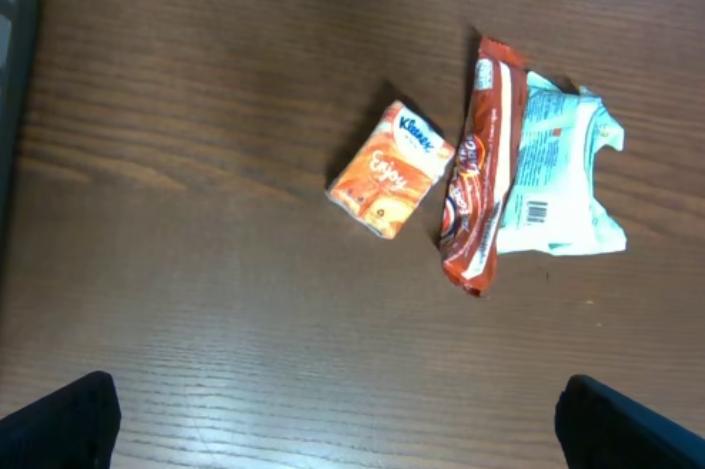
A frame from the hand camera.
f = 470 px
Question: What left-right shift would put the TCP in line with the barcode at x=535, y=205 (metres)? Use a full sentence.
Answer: To line the gripper up with the barcode at x=535, y=205, it needs to move 0.129 m to the right.

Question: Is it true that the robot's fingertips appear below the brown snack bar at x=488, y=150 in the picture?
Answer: Yes.

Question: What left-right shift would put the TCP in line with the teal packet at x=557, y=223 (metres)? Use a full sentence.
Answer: To line the gripper up with the teal packet at x=557, y=223, it needs to move 0.142 m to the right.

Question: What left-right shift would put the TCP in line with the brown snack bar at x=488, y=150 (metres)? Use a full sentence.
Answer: To line the gripper up with the brown snack bar at x=488, y=150, it needs to move 0.099 m to the right.

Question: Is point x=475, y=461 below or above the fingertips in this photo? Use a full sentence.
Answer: Point x=475, y=461 appears below the fingertips in the photo.

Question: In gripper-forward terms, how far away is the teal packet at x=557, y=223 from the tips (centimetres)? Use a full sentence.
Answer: Measured along the approach axis, the fingertips are short of the teal packet at x=557, y=223 by 19.8 cm.

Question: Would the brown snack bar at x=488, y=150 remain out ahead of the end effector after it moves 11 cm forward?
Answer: Yes

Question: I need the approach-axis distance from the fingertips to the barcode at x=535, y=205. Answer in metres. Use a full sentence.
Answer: For the fingertips to be even with the barcode at x=535, y=205, the arm must advance 0.205 m.

